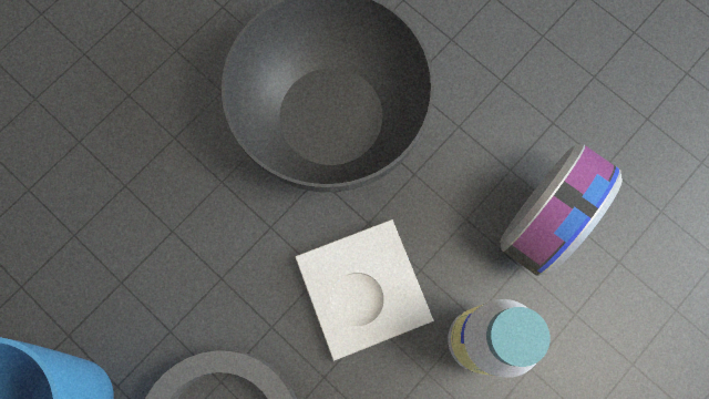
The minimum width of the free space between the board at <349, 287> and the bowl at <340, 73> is 3 centimeters.
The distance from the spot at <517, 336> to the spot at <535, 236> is 8 centimeters.
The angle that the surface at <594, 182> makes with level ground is 17°.
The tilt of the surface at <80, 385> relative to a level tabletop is 84°.
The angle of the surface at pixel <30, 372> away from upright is 7°.
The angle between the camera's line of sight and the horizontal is 77°.
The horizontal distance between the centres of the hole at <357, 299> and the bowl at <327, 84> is 13 centimeters.
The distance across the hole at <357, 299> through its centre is 4 centimeters.
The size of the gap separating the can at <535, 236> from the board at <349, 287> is 6 centimeters.
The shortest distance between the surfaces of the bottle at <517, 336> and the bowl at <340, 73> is 10 centimeters.
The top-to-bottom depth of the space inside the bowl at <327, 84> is 6 centimeters.
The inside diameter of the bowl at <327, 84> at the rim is 13 centimeters.
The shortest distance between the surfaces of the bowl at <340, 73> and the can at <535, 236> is 8 centimeters.
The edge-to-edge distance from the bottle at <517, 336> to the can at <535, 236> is 3 centimeters.
